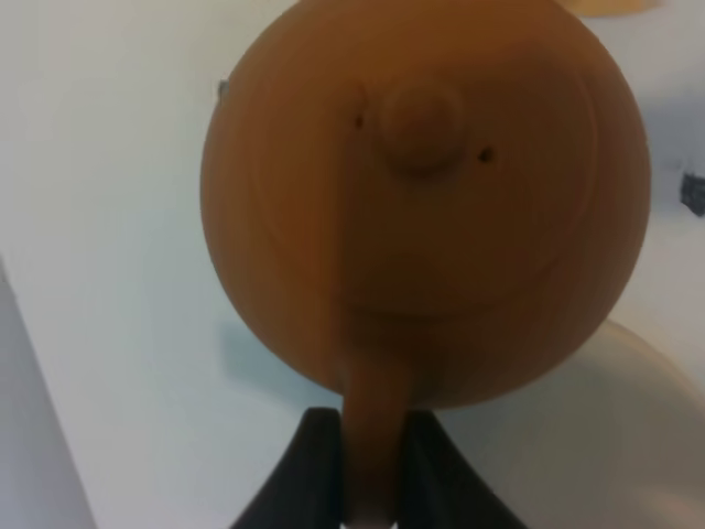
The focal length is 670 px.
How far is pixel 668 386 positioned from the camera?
0.184 metres

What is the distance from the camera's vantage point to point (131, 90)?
29.6 centimetres

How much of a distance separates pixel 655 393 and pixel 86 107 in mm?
265

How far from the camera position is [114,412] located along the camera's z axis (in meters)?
0.350

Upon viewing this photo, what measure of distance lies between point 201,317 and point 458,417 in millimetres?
130

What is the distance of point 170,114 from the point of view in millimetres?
287

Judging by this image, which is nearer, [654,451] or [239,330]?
[654,451]

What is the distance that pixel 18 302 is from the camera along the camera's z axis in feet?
1.190

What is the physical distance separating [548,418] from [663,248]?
6.4 cm

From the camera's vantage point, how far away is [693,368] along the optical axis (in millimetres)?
182

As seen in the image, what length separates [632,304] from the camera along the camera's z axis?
0.190 meters

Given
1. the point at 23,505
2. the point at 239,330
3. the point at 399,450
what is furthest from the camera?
the point at 23,505

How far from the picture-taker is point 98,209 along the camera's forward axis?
321 millimetres

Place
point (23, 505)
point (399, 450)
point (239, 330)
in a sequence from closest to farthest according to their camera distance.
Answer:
1. point (399, 450)
2. point (239, 330)
3. point (23, 505)

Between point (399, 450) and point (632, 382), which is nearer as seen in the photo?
point (399, 450)

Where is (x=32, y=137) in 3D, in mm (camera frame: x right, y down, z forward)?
(-156, -60, 335)

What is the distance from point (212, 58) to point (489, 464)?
18.5cm

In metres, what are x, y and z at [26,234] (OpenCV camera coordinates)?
(-0.168, -0.013, 0.354)

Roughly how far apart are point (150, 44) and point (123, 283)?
0.112m

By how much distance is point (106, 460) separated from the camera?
14.17 inches

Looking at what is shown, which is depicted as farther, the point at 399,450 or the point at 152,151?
the point at 152,151

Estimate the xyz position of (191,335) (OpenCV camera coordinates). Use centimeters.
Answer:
(-7.3, 3.5, 31.0)

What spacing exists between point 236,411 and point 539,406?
0.149 metres
